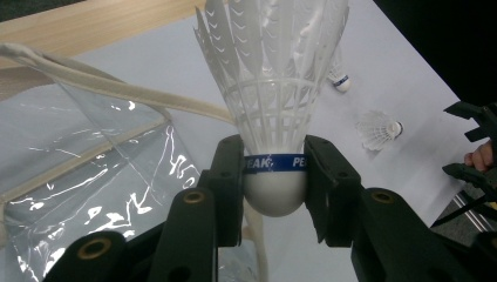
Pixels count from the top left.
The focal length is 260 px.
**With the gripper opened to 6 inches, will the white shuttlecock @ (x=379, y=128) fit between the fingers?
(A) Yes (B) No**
A

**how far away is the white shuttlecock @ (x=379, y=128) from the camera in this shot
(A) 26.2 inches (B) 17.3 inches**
B

